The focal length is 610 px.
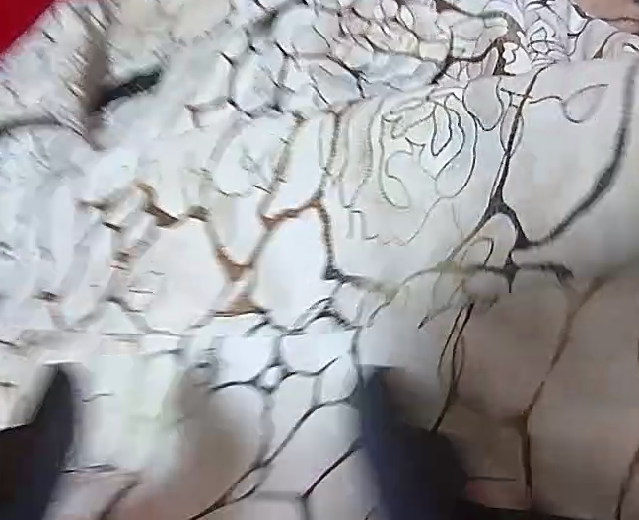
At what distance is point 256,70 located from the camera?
0.203 m

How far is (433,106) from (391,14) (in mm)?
55

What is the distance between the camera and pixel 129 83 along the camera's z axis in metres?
0.314

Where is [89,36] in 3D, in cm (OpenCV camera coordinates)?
(-13.5, -13.4, 32.5)

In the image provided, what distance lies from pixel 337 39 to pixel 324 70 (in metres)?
0.014

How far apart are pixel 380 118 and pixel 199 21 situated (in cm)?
18.5

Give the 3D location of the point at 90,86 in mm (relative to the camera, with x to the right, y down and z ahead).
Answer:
(-126, -96, 307)

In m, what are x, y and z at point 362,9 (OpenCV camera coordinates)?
(0.017, -0.085, 0.195)

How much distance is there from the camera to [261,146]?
0.599 feet

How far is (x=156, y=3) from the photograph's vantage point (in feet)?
1.116

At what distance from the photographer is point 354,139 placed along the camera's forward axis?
6.51 inches

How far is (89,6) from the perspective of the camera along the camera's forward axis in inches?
13.36

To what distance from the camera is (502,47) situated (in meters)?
0.170

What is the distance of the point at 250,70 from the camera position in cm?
20.4

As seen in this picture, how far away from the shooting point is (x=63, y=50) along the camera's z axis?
31.0 centimetres
